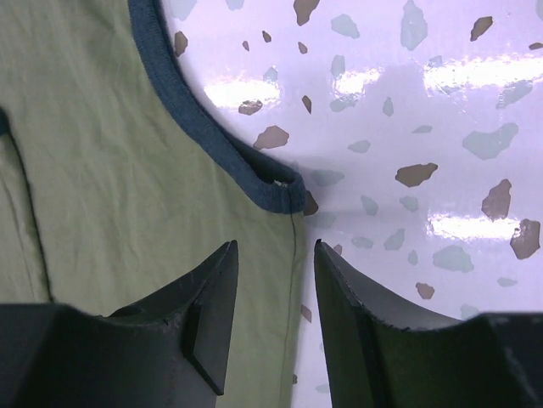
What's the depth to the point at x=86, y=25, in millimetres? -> The point at x=86, y=25 sits about 193 millimetres away.
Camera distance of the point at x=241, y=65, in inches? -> It's 6.9 inches away.
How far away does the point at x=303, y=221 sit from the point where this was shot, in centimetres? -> Approximately 19.2 centimetres.
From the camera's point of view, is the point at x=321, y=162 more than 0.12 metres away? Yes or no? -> Yes.
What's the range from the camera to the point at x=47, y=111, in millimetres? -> I'd estimate 220 millimetres.
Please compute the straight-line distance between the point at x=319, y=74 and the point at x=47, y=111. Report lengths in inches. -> ~7.2 inches
